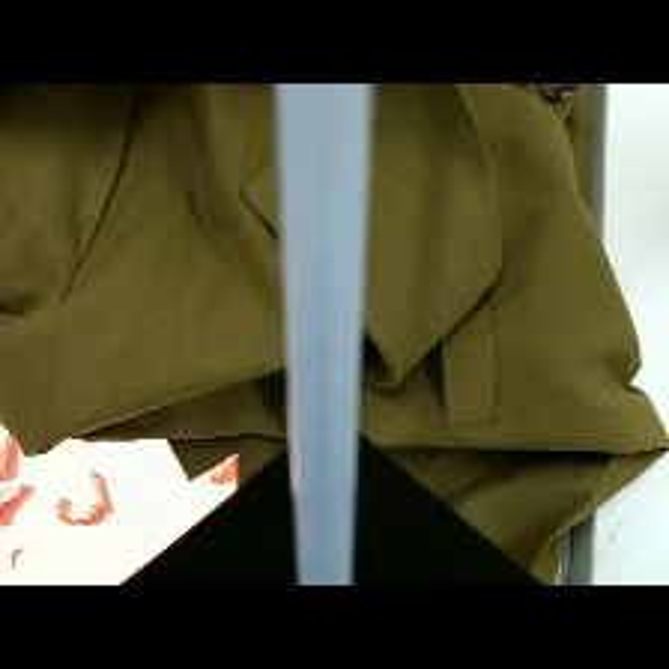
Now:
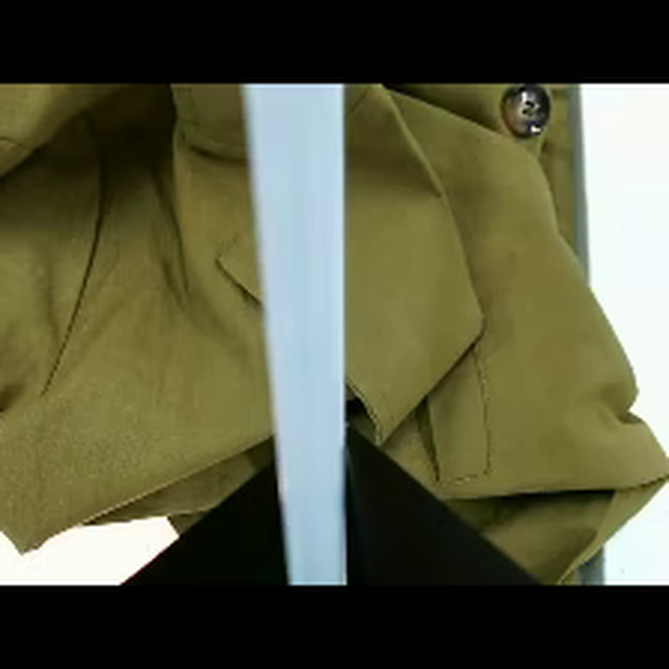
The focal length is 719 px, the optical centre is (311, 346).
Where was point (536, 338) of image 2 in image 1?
[550, 294]
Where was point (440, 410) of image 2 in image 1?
[452, 356]
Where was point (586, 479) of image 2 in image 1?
[587, 439]
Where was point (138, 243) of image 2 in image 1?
[166, 169]
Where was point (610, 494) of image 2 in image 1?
[608, 459]
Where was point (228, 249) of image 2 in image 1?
[258, 176]
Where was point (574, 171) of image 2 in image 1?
[595, 146]
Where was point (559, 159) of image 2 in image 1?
[581, 133]
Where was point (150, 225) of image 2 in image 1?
[179, 152]
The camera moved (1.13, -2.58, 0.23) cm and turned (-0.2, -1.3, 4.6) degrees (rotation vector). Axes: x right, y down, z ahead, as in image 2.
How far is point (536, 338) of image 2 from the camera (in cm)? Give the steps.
Same point in image 1: (550, 294)
Lens distortion: small
With the camera's turn undone = (550, 294) rotated by (0.2, 1.3, -4.6) degrees = (563, 271)
Shift in y = 271 − 338 = -67 px
Pixels from centre = 271 − 346 = -75 px
Depth = (focal length × move down − pixels from centre × move ahead) ÷ shift = (719 × (-2.58) − (-75) × 0.23) ÷ (-67) = (-1855.02 − (-17.25)) ÷ (-67) = -1837.77 ÷ (-67) = 27.4 cm
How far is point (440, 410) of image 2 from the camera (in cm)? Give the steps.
Same point in image 1: (452, 356)
Lens distortion: small
With the camera's turn undone = (452, 356) rotated by (0.2, 1.3, -4.6) degrees = (469, 341)
Shift in y = 341 − 410 = -69 px
Pixels from centre = 341 − 346 = -5 px
Depth = (focal length × move down − pixels from centre × move ahead) ÷ shift = (719 × (-2.58) − (-5) × 0.23) ÷ (-69) = (-1855.02 − (-1.15)) ÷ (-69) = -1853.87 ÷ (-69) = 26.9 cm
